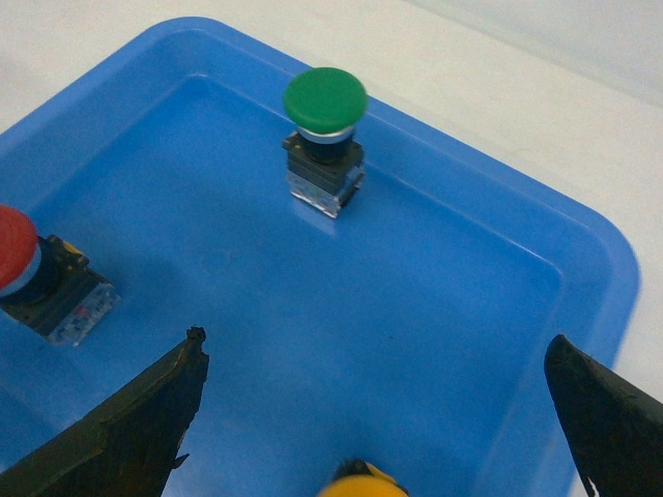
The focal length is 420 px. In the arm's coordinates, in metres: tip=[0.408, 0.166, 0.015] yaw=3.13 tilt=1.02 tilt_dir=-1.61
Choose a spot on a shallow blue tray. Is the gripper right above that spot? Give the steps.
Shallow blue tray: at (380, 333)
Going straight down, the gripper lands at: (353, 415)
Offset right in the picture: about 0.014 m
Offset up in the picture: about 0.039 m
Picture right, in the arm's axes = (cos(yaw), sin(yaw)) = (cos(3.13), sin(3.13)) = (-1.000, 0.012)
Picture up, in the arm's axes = (-sin(yaw), cos(yaw)) = (-0.012, -1.000)
Move = offset right * picture right + offset up * picture up = 0.014 * (-1.000, 0.012) + 0.039 * (-0.012, -1.000) = (-0.014, -0.039) m
New position = tip + move = (0.408, 0.166) + (-0.014, -0.039) = (0.394, 0.127) m
Distance to move = sqrt((-0.014)^2 + (-0.039)^2) = 0.041 m
Lined up (within 0.02 m)? 0.041 >= 0.02, so no
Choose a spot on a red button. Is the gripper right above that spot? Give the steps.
Red button: at (17, 228)
Going straight down, the gripper lands at: (353, 415)
Offset right in the picture: about -0.130 m
Offset up in the picture: about 0.054 m
Picture right, in the arm's axes = (cos(yaw), sin(yaw)) = (cos(3.13), sin(3.13)) = (-1.000, 0.012)
Picture up, in the arm's axes = (-sin(yaw), cos(yaw)) = (-0.012, -1.000)
Move = offset right * picture right + offset up * picture up = -0.130 * (-1.000, 0.012) + 0.054 * (-0.012, -1.000) = (0.129, -0.056) m
New position = tip + move = (0.408, 0.166) + (0.129, -0.056) = (0.537, 0.110) m
Distance to move = sqrt(0.129^2 + (-0.056)^2) = 0.141 m
Lined up (within 0.02 m)? 0.141 >= 0.02, so no
